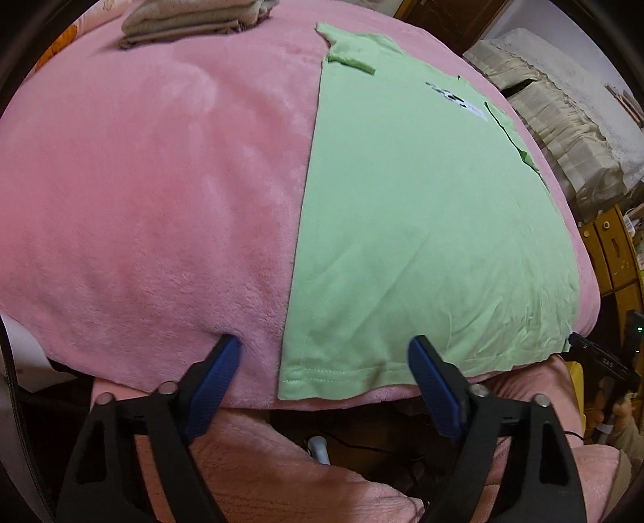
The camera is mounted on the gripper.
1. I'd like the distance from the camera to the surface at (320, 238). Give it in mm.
119
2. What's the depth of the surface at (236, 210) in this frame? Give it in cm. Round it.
11
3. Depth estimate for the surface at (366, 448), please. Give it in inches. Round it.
20
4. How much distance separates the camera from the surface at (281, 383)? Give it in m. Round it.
0.11
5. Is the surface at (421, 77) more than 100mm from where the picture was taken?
Yes
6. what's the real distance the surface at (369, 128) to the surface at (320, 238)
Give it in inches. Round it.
4
